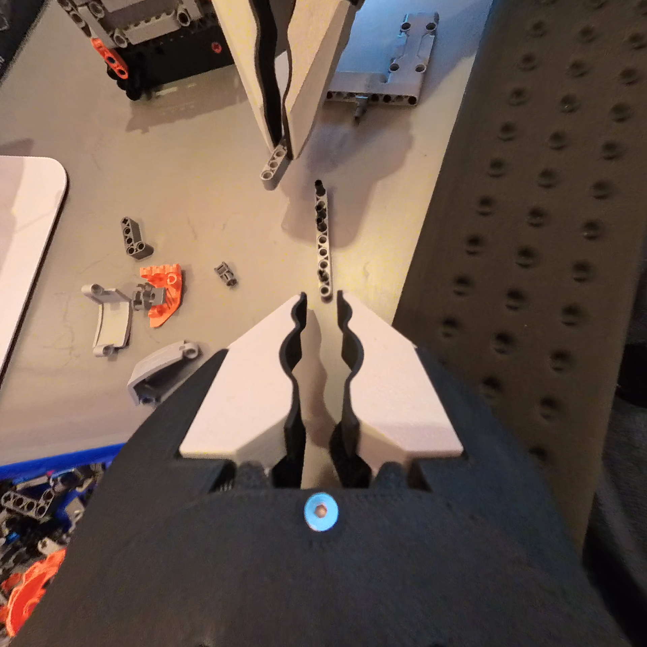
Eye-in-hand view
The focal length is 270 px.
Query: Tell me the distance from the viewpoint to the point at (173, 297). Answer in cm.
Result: 18.2 centimeters
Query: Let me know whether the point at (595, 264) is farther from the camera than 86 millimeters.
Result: Yes
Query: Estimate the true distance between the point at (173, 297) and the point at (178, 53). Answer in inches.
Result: 7.2 inches
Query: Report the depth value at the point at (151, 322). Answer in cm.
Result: 18.1 centimeters
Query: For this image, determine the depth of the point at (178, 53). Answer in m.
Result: 0.201 meters
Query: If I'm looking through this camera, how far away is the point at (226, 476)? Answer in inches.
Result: 2.4 inches
